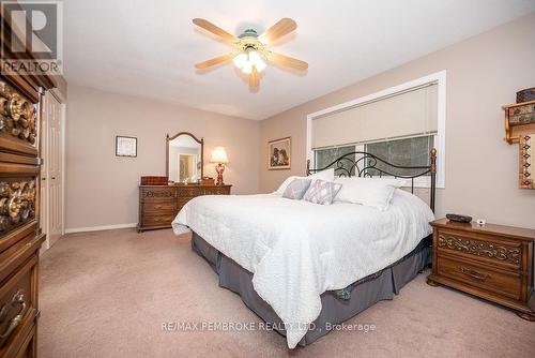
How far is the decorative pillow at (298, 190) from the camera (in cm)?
288.3
